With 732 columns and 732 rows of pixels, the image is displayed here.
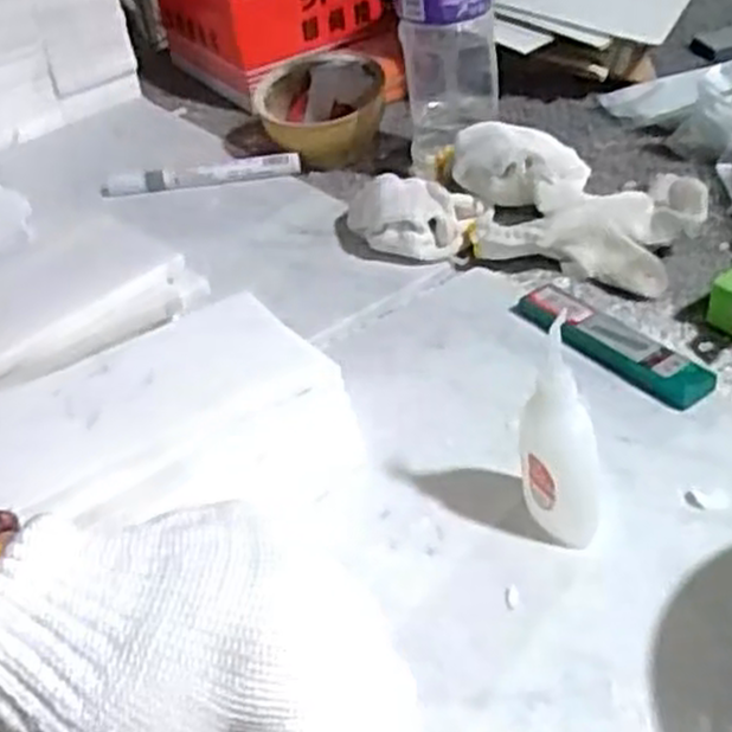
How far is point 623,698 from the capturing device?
0.346m

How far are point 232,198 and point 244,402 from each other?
32.3cm

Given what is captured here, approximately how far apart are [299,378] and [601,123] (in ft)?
1.379

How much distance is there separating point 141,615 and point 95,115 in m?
0.664

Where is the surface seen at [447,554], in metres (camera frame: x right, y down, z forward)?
(0.034, 0.078, 0.404)

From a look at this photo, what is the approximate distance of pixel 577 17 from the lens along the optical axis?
72.1 centimetres

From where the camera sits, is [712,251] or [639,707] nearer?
[639,707]

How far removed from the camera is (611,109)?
0.718 meters

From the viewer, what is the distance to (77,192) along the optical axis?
724 millimetres

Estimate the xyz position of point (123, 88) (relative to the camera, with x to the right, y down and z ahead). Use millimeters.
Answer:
(-218, -250, 839)

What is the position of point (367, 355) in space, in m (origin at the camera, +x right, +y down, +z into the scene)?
(0.001, -0.006, 0.519)

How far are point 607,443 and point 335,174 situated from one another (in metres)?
0.352

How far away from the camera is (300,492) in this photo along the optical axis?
407 millimetres

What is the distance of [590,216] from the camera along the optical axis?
546 mm

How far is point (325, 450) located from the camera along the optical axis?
1.367 feet

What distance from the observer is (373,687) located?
362mm

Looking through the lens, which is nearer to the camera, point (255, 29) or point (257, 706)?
point (257, 706)

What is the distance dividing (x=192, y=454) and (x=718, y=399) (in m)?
0.252

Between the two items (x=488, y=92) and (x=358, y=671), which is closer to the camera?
(x=358, y=671)

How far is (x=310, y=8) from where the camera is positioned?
78.8 cm

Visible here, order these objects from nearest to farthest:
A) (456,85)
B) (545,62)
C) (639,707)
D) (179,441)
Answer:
1. (639,707)
2. (179,441)
3. (456,85)
4. (545,62)

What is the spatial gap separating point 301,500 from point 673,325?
0.768ft

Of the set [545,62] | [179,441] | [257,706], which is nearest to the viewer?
[257,706]
